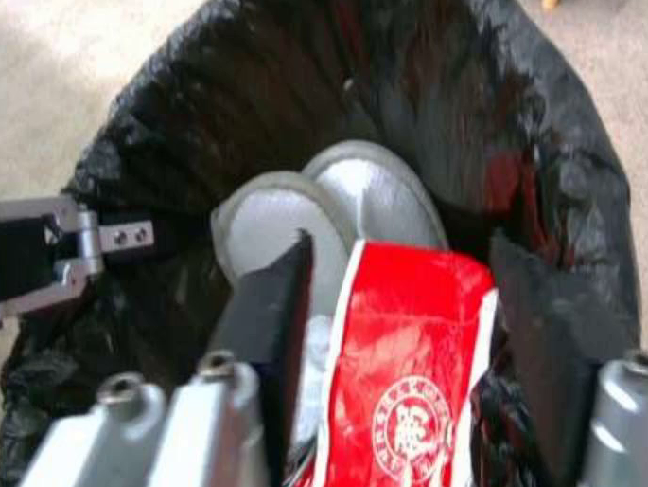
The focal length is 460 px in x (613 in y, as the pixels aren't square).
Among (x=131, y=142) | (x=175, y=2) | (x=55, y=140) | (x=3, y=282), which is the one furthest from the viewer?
(x=175, y=2)

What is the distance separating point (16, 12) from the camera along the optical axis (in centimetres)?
170.7

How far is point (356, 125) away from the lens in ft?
0.89

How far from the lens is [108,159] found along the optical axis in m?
0.26

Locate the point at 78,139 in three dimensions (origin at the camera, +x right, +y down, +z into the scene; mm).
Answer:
(-548, -174, 1106)

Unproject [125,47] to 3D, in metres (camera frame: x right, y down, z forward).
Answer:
(-0.543, -0.406, 1.358)

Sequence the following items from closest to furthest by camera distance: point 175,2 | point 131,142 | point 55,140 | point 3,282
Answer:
1. point 3,282
2. point 131,142
3. point 55,140
4. point 175,2

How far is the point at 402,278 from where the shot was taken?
23.6 cm

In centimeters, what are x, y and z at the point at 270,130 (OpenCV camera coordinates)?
(-3.0, -4.9, 27.5)

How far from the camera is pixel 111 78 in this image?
1.26 meters

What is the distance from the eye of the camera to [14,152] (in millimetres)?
1144

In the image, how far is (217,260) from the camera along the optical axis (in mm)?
297

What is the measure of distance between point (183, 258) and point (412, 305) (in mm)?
142

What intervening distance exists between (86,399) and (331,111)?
17.3cm

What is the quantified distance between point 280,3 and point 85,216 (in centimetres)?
12.5

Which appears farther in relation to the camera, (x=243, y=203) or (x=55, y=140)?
(x=55, y=140)

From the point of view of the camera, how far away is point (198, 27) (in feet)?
0.79

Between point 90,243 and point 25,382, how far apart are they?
0.06m

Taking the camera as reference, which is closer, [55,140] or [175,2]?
[55,140]

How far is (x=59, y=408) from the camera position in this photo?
0.769ft

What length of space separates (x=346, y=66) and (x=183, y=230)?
4.76 inches

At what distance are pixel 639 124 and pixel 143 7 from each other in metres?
1.39

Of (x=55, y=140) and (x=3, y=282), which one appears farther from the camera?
(x=55, y=140)
